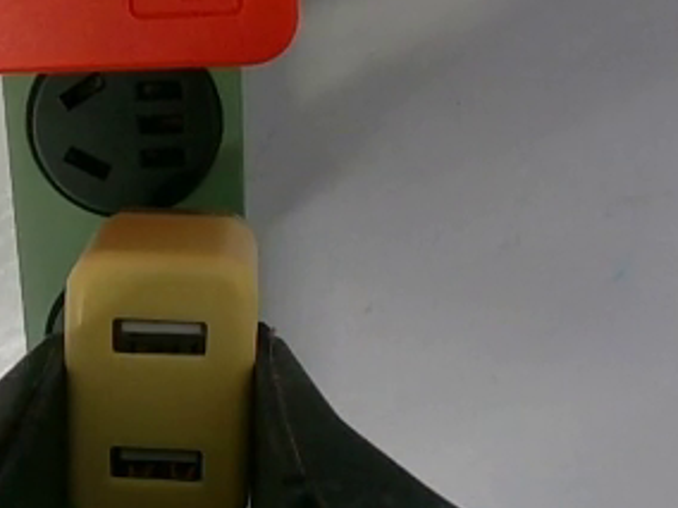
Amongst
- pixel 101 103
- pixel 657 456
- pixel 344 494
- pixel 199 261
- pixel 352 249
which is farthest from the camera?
pixel 657 456

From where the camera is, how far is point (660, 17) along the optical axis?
21.3cm

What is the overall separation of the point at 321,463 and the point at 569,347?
0.148 m

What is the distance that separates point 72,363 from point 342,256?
0.329 ft

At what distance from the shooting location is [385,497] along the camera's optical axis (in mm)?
86

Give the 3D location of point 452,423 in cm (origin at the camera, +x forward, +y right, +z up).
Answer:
(23.2, 2.6, -4.1)

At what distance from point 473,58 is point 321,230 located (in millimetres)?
50

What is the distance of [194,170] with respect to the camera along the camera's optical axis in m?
0.178

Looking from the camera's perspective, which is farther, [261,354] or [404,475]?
[261,354]

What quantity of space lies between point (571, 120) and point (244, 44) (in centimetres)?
12.4

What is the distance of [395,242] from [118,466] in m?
0.104

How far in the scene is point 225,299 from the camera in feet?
0.417

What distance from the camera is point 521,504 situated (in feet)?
0.789

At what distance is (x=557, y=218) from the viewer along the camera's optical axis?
22.2 cm

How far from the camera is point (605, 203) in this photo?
22.3cm

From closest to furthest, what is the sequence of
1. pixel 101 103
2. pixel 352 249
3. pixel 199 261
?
pixel 199 261, pixel 101 103, pixel 352 249

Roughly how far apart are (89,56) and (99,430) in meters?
0.052

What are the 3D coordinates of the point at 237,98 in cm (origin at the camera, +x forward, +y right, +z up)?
(17.7, -1.9, 2.9)

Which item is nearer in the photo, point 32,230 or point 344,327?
point 32,230

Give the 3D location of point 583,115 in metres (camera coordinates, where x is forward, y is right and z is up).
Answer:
(0.217, 0.053, 0.031)

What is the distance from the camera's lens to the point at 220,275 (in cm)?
12.6

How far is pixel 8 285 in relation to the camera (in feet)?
0.680

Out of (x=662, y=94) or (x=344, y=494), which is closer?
(x=344, y=494)
